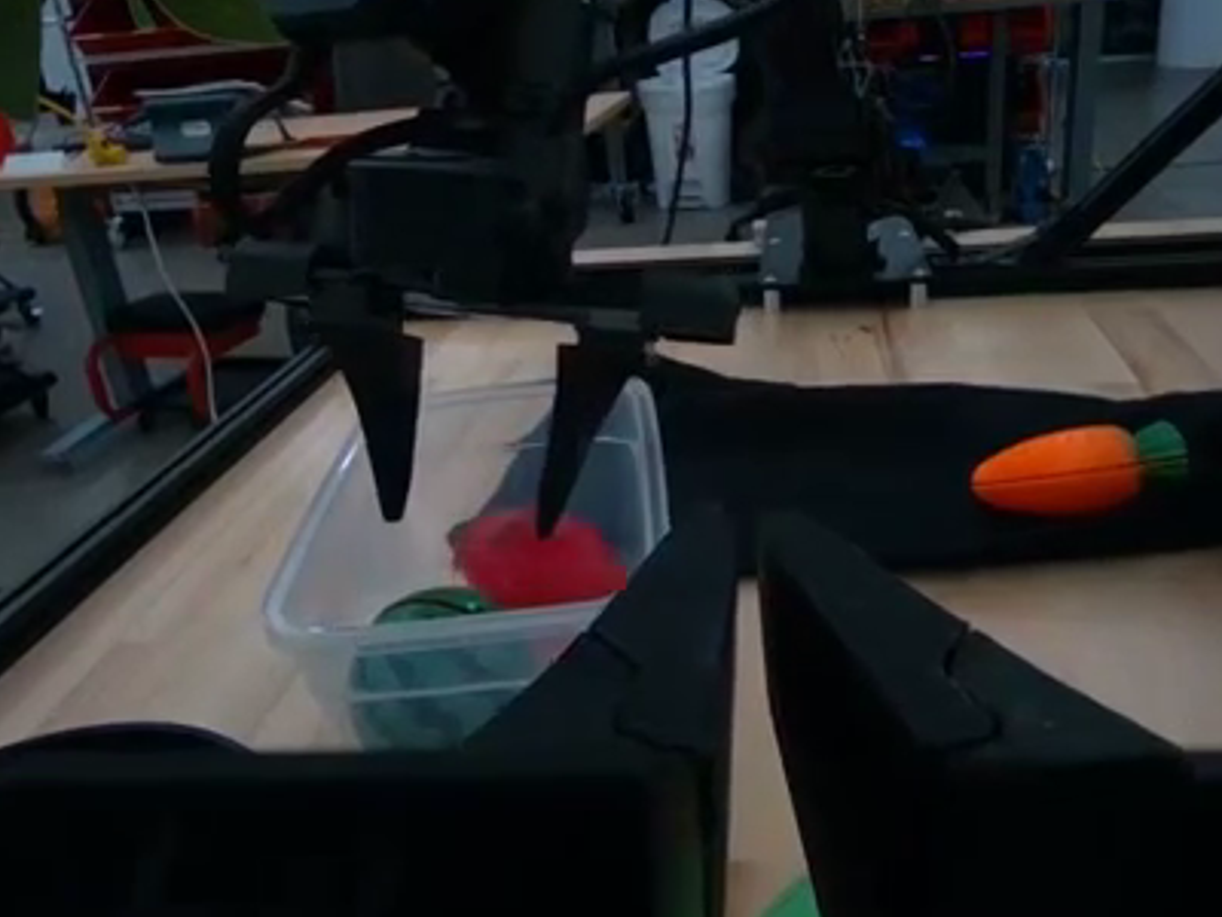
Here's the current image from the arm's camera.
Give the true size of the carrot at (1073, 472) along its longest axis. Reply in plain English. Lengthwise, the carrot at (1073, 472) comes in at around 91 millimetres.
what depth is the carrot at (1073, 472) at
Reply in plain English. Seen from the camera, the carrot at (1073, 472) lies at a depth of 440 millimetres.
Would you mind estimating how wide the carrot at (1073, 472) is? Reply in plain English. The estimated width of the carrot at (1073, 472) is 39 millimetres.
